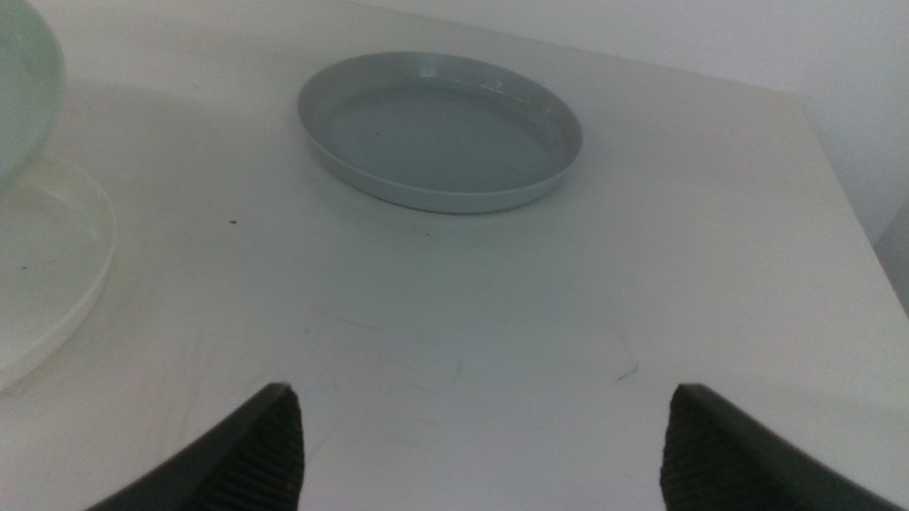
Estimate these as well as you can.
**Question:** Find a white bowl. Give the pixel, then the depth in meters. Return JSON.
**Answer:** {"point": [43, 263], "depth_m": 0.294}

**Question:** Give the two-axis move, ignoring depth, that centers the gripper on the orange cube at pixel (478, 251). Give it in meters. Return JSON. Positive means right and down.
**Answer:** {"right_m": null, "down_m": null}

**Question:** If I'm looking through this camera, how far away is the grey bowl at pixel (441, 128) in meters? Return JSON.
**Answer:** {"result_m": 0.439}

